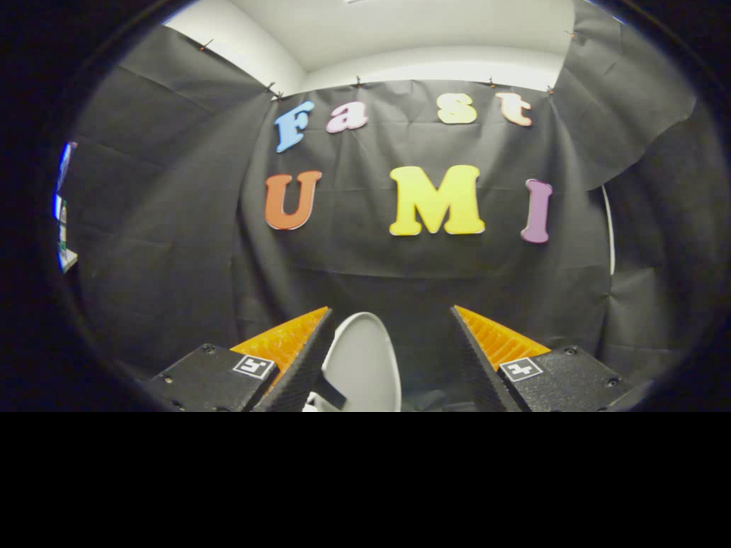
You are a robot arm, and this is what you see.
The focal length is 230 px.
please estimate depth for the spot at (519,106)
roughly 0.898 m
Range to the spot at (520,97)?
roughly 0.917 m
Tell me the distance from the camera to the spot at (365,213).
roughly 0.985 m
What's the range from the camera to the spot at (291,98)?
roughly 1.336 m
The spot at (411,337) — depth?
roughly 0.807 m
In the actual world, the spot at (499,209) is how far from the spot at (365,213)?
roughly 0.570 m
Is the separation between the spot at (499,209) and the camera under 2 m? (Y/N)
Y
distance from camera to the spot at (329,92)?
roughly 1.277 m
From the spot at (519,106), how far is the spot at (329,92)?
roughly 1.128 m
